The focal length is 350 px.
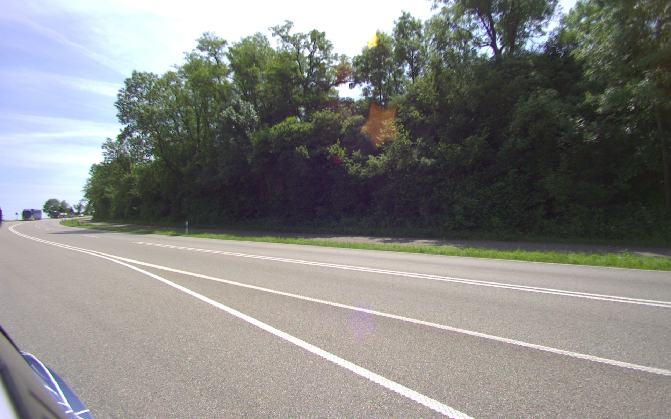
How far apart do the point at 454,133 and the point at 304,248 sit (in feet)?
40.0

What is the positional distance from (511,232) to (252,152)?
840 inches

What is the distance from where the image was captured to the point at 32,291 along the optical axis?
6736 millimetres

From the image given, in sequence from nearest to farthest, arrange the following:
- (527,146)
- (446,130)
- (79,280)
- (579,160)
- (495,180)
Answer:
1. (79,280)
2. (579,160)
3. (527,146)
4. (495,180)
5. (446,130)

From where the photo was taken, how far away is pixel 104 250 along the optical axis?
48.8 ft

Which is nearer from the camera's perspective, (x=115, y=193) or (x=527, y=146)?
(x=527, y=146)

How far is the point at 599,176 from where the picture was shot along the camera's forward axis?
19.0 meters

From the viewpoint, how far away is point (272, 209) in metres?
33.5

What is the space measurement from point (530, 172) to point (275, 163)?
18953mm

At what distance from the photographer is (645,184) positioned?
1631 cm

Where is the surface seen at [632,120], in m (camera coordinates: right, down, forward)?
(13.79, -3.90, 15.91)

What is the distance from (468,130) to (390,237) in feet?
26.2

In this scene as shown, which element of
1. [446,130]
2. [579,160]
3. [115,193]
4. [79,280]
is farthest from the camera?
[115,193]

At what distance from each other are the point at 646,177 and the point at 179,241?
24.2 meters

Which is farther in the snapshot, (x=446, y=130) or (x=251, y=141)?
(x=251, y=141)

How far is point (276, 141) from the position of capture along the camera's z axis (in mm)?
26775

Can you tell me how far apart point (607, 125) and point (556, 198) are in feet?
13.5

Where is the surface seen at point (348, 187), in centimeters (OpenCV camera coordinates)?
(131, -144, 2506)

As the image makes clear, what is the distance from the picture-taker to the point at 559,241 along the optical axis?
1569 cm

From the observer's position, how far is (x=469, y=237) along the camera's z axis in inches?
720

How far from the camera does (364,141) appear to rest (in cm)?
2726

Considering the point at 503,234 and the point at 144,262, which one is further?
the point at 503,234

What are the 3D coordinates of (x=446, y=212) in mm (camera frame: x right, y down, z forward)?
(6565, 250, 19782)
